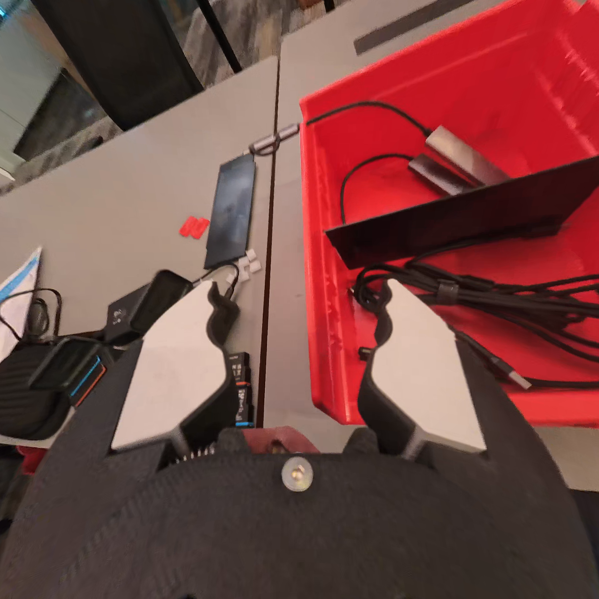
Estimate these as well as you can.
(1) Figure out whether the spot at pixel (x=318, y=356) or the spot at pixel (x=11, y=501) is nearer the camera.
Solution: The spot at pixel (x=318, y=356).
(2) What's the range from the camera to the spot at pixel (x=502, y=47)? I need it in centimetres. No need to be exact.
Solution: About 21 centimeters.
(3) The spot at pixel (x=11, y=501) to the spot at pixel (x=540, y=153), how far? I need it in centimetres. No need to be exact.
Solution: About 236 centimeters.
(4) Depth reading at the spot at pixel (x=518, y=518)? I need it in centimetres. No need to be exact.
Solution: About 5 centimeters.
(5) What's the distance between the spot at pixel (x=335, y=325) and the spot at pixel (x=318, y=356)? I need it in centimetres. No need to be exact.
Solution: About 5 centimeters.
